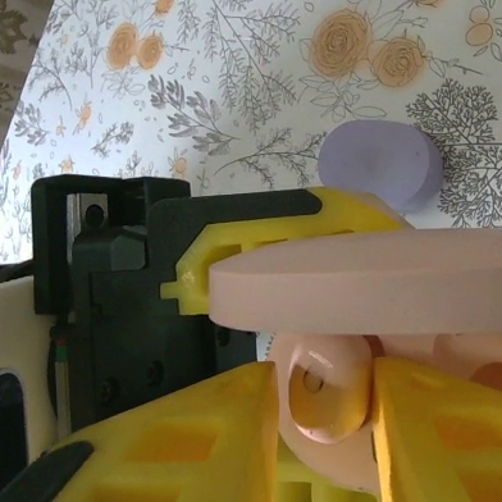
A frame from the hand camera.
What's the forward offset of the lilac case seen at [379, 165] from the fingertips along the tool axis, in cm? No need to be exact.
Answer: 14 cm
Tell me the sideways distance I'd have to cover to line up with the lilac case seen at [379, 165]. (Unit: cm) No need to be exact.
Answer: 3 cm to the right
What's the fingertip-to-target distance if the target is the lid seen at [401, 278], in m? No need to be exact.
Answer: 0.04 m
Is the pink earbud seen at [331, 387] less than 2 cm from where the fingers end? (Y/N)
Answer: Y
